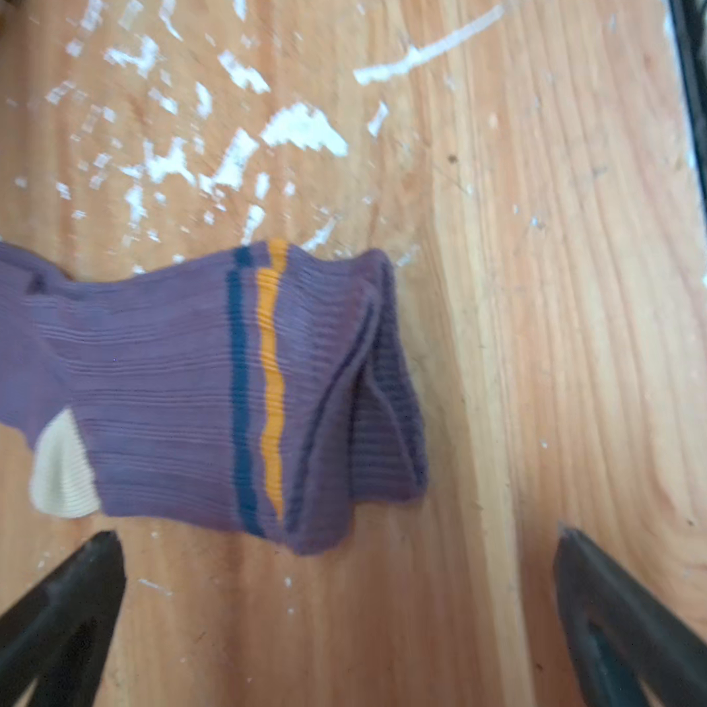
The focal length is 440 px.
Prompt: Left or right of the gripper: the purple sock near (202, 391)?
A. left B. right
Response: A.

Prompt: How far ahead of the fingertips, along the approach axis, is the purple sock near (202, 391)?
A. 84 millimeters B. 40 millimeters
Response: A.

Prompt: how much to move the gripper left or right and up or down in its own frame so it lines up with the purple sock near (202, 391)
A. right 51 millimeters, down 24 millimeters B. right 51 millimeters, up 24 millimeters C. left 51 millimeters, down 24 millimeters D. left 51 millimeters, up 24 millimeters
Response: C.

